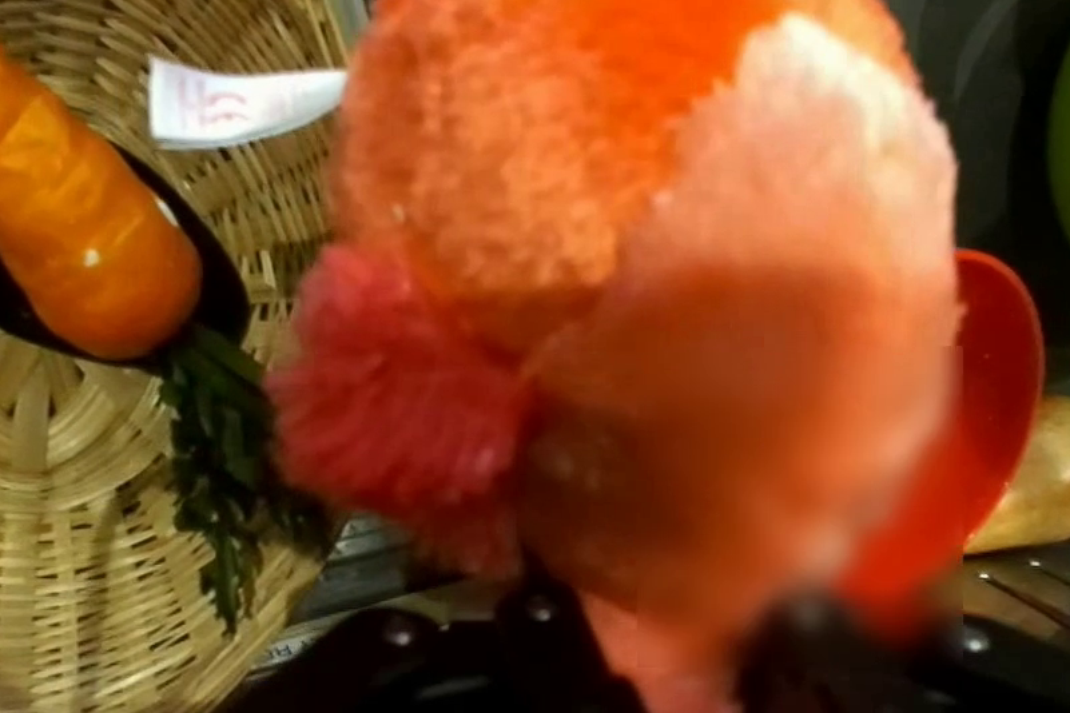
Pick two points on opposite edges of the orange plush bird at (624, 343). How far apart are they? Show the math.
Actual size ≈ 8.1 cm
Edge pixels: (318, 264), (936, 424)
Size in the image = √((936 − 318)² + (424 − 264)²) = 638 px
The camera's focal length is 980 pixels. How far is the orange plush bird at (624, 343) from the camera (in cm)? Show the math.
Depth = focal length × actual size ÷ size in the image = 980 × 8.1 ÷ 638 = 12.4 cm
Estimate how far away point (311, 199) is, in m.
0.26
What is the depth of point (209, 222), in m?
0.28
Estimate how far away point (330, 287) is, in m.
0.13
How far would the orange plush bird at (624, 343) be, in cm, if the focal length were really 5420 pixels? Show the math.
Depth = focal length × actual size ÷ size in the image = 5420 × 8.1 ÷ 638 = 68.8 cm
